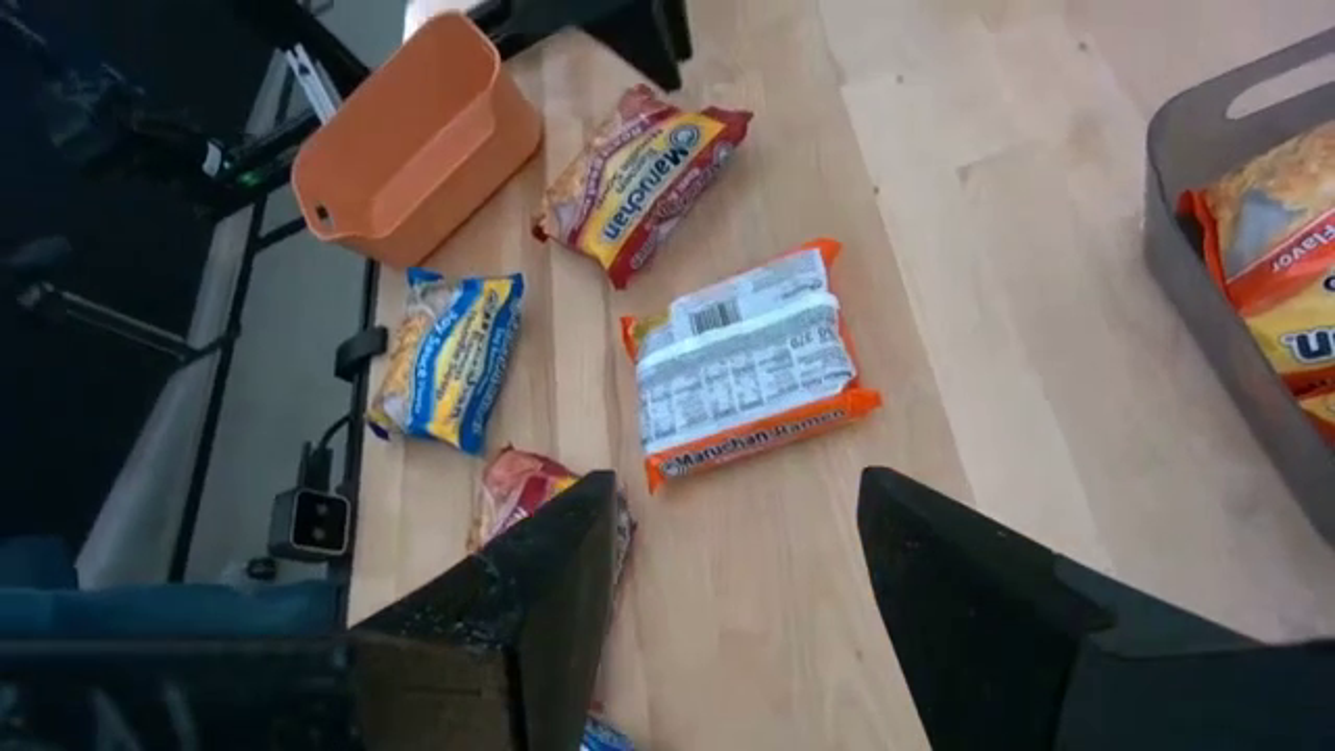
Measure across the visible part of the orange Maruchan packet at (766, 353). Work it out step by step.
Physical size: about 12.1 cm
Edges: (641, 397), (844, 327)
Apparent size = sqrt((844 - 641)^2 + (397 - 327)^2) = 215 px
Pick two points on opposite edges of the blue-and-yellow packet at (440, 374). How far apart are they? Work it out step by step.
Physical size: about 12.2 cm
Edges: (423, 435), (469, 277)
Apparent size = sqrt((469 - 423)^2 + (435 - 277)^2) = 165 px
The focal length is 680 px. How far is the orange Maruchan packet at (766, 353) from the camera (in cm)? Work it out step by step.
Distance from the camera = focal length * physical size / apparent size = 680 * 12.1 / 215 = 38.3 cm
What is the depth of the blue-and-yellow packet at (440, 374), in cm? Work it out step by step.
Distance from the camera = focal length * physical size / apparent size = 680 * 12.2 / 165 = 50.3 cm
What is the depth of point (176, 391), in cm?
230.6
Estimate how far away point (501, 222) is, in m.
0.555
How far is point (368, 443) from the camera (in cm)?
53.0
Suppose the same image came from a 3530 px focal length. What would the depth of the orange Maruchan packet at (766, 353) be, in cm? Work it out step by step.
Distance from the camera = focal length * physical size / apparent size = 3530 * 12.1 / 215 = 198.7 cm
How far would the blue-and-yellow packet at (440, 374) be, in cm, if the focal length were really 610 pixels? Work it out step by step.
Distance from the camera = focal length * physical size / apparent size = 610 * 12.2 / 165 = 45.1 cm
